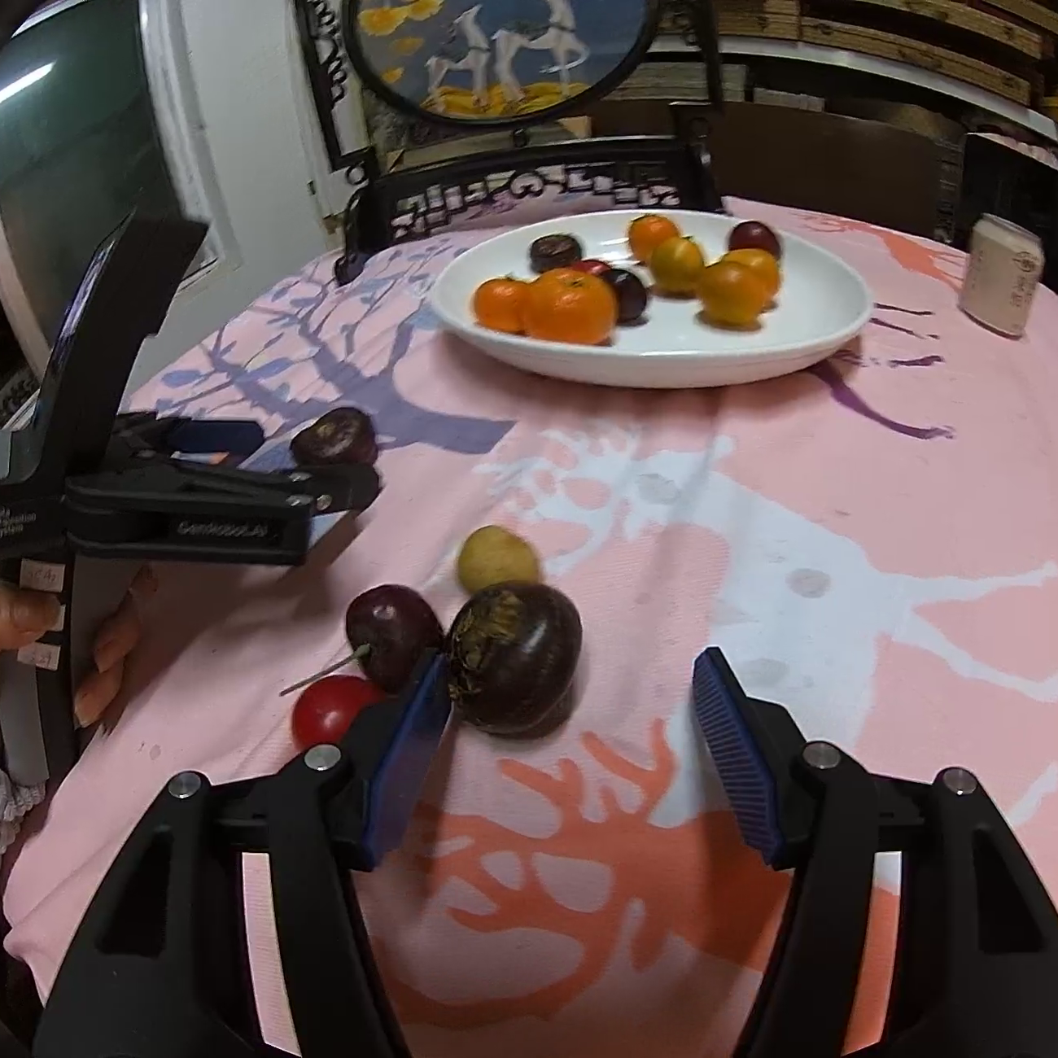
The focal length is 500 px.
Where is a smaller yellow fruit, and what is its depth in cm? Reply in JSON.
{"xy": [491, 556], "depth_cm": 14.5}
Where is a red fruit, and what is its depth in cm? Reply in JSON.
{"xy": [325, 710], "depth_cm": 10.6}
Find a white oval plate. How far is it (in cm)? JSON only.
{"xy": [822, 306], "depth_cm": 25.5}
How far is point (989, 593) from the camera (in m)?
0.13
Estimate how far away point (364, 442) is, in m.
0.20
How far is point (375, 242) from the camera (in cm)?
46.3
